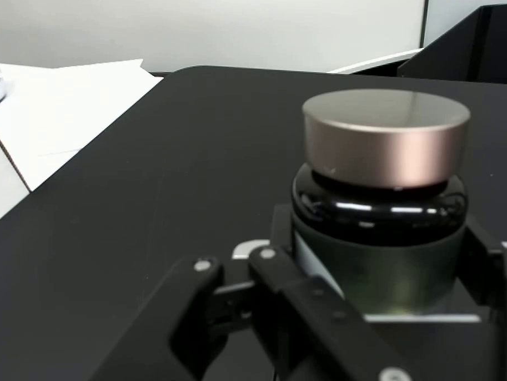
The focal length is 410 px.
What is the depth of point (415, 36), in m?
1.240
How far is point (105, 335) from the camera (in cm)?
31.0
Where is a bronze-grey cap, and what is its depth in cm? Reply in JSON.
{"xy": [385, 134], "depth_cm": 11.8}
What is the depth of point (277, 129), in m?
0.512
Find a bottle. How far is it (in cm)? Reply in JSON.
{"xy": [380, 199], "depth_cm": 12.6}
